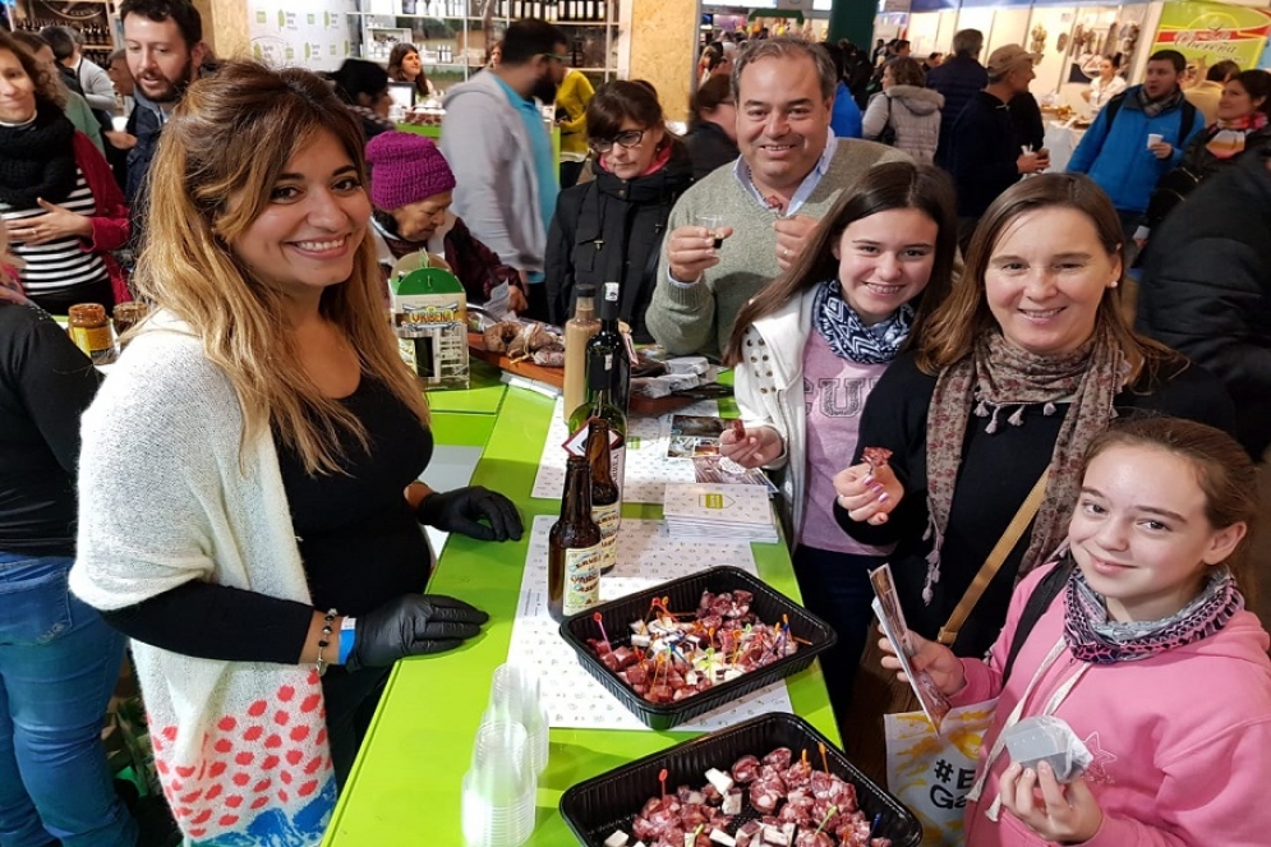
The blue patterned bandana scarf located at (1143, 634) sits 135 centimeters from the camera.
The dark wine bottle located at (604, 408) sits 185 centimeters from the camera.
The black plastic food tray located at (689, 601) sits 168 centimeters from the camera.
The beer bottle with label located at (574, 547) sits 156 centimeters from the camera.
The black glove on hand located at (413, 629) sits 153 centimeters from the camera.
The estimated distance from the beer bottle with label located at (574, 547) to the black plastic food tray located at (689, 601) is 23 centimeters.
